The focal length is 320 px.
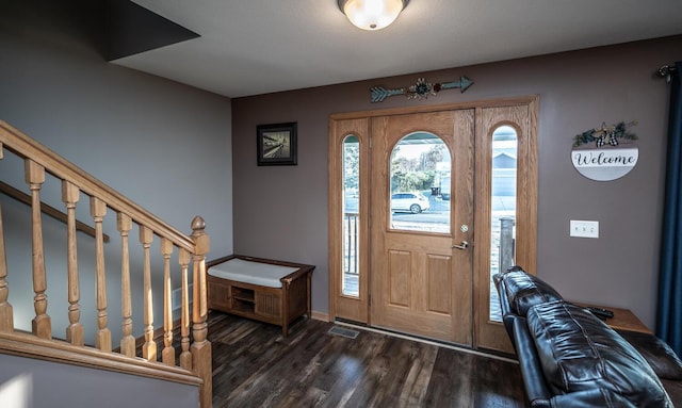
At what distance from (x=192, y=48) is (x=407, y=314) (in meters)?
2.79

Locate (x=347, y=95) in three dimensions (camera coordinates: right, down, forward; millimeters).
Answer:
(67, -1050, 3102)

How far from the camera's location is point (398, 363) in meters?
2.53

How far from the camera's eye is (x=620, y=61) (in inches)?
87.2

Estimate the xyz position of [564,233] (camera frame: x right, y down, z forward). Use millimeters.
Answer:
(1678, 224, 2414)

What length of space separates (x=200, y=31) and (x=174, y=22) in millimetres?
190

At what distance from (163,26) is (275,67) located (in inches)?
32.5

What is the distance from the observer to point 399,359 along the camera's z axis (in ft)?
8.50

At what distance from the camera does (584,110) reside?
231cm

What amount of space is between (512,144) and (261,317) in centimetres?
269

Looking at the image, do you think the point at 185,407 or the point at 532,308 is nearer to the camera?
the point at 532,308

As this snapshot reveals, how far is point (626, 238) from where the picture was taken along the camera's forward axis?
7.39 ft

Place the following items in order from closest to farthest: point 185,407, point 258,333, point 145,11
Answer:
point 185,407
point 145,11
point 258,333

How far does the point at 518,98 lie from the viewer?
2.47 metres

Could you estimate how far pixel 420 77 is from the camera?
2.80m

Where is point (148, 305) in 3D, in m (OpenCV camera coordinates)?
(-0.99, 0.52, 1.65)

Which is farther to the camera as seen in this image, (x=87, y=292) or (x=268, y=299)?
(x=268, y=299)

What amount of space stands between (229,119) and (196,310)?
2498mm

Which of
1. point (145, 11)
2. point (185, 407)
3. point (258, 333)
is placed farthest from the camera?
point (258, 333)

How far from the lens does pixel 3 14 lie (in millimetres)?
2014

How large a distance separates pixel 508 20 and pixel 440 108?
90cm

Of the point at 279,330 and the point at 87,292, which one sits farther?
the point at 279,330

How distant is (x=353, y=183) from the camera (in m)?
3.17
